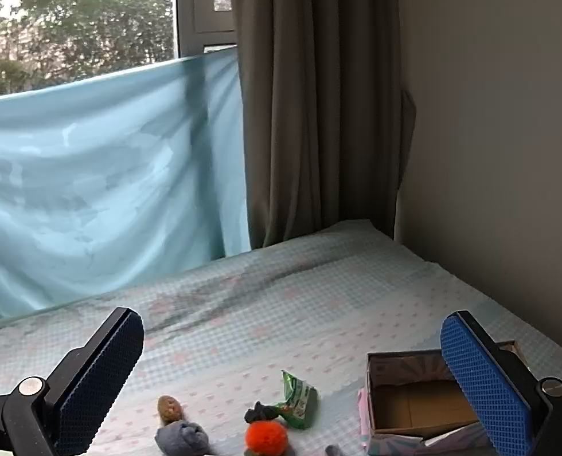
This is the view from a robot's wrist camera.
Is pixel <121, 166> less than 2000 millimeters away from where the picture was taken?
Yes

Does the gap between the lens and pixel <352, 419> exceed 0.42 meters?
Yes

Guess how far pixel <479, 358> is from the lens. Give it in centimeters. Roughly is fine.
Approx. 9 centimeters

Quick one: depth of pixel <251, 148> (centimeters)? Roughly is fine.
Approx. 104 centimeters

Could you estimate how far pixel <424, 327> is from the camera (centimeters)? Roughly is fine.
Approx. 78 centimeters

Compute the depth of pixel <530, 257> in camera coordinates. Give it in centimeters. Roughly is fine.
Approx. 79 centimeters

